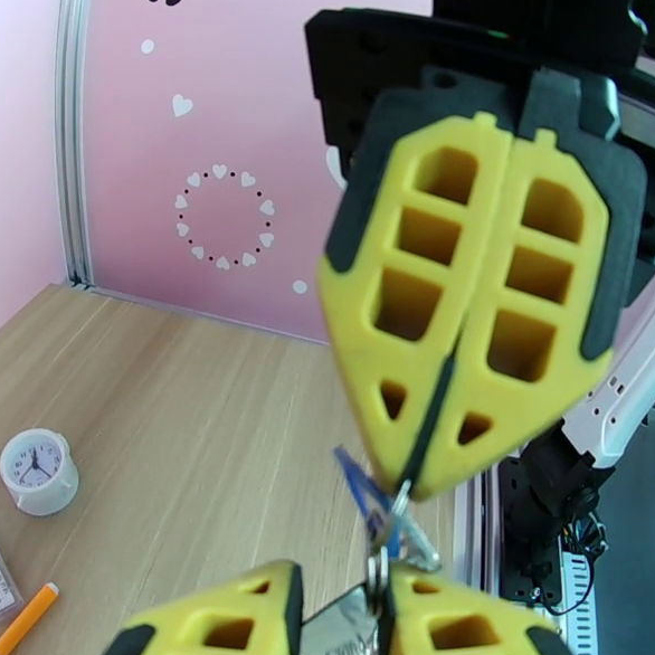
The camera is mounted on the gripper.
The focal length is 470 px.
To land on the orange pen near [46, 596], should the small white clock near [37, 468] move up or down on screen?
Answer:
Down
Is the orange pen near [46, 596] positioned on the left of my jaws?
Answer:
Yes
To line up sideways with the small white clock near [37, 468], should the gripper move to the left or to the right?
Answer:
Left
